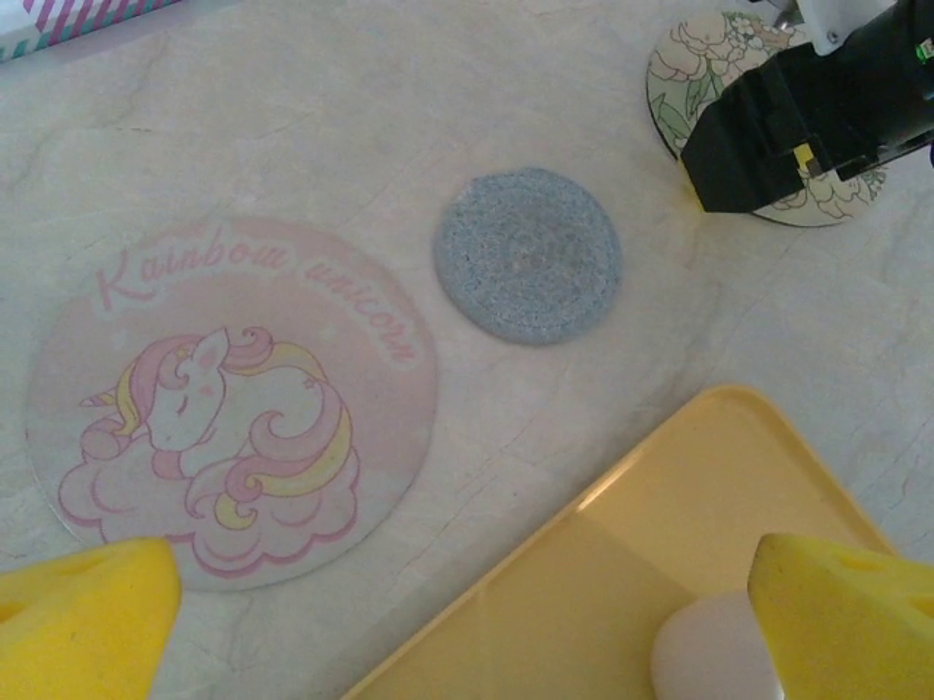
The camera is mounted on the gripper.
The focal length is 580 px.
Advance the TCP 10 inches along its approach direction: would it remain short of the unicorn coaster @ x=234, y=394?
No
Side offset from my fingertips to the unicorn coaster @ x=234, y=394?
4.1 inches left
